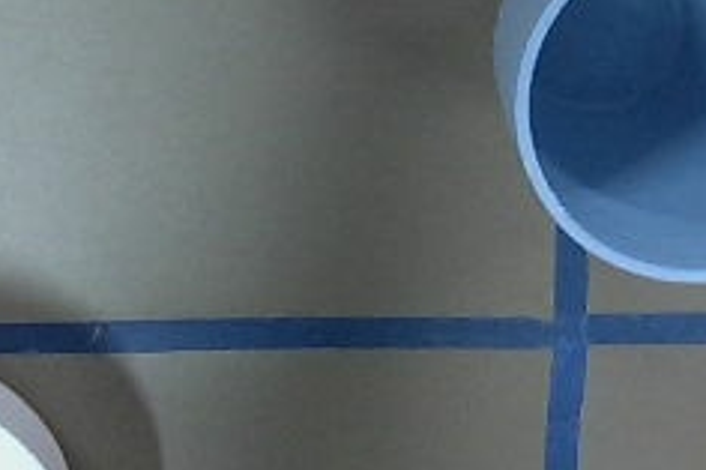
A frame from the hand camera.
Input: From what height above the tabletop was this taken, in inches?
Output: It's 15.1 inches up.
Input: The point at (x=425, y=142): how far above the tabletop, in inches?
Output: Its height is 0.0 inches.
